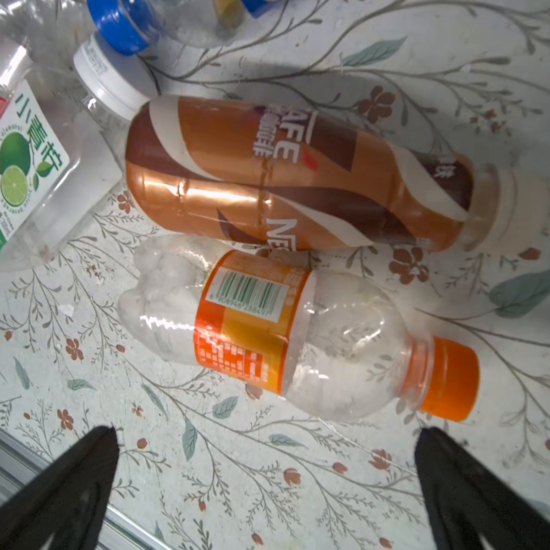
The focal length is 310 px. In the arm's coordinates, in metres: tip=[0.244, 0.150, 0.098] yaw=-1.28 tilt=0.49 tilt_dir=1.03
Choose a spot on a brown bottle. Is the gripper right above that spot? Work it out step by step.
Brown bottle: pixel (254, 174)
Spot straight below the gripper: (293, 389)
Error right in the image: about -0.015 m
Error up in the image: about 0.081 m
Image right, in the arm's axes = (cos(yaw), sin(yaw)) = (cos(-1.28), sin(-1.28)) = (0.287, -0.958)
Image up, in the arm's axes = (-sin(yaw), cos(yaw)) = (0.958, 0.287)
Move = error right * image right + error up * image up = -0.015 * (0.287, -0.958) + 0.081 * (0.958, 0.287) = (0.073, 0.038) m
Goal = tip + move = (0.244, 0.150) + (0.073, 0.038) = (0.317, 0.188) m
Distance to move = sqrt(0.073^2 + 0.038^2) = 0.082 m
Lined up (within 0.02 m)? 0.082 >= 0.02, so no
